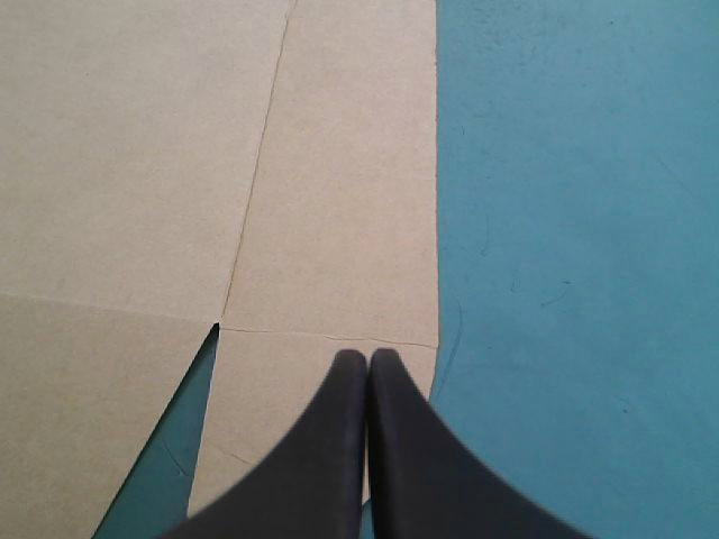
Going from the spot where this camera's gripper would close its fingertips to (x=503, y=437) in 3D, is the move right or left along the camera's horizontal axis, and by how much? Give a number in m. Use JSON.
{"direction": "right", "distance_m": 0.061}

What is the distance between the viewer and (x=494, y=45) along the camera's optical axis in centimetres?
37.0

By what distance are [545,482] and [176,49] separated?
0.310 m

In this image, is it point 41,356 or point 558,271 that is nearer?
point 41,356

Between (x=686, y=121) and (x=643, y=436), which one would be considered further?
(x=686, y=121)

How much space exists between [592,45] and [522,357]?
235mm

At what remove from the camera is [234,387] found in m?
0.240

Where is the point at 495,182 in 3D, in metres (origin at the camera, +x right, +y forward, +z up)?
(0.077, 0.310, 0.034)

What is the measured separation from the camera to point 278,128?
0.318 meters

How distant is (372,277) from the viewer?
27.3cm

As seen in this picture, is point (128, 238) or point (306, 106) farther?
point (306, 106)

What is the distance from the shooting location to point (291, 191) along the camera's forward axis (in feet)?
0.970

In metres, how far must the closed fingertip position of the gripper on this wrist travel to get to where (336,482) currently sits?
0.051

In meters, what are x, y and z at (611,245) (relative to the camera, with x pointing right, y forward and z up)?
(0.133, 0.294, -0.001)

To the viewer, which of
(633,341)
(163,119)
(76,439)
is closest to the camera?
(76,439)

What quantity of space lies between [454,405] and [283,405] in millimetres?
74

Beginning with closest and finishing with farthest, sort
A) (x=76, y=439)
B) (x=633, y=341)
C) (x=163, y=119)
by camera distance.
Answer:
(x=76, y=439)
(x=633, y=341)
(x=163, y=119)

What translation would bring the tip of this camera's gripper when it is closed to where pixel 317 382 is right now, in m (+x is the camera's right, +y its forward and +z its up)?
(-0.019, 0.121, -0.029)

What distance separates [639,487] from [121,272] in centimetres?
24.7

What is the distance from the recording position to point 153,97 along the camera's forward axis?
323mm

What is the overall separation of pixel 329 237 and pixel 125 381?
0.114 m

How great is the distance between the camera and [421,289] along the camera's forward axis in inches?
10.69

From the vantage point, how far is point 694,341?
10.59 inches

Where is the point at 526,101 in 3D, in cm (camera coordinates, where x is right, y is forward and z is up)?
(10.4, 34.4, 8.8)

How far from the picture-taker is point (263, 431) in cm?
23.1

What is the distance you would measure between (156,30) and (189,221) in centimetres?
14.7

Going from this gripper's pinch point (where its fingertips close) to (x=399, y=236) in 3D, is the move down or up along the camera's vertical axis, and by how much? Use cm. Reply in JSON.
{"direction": "up", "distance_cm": 3.6}
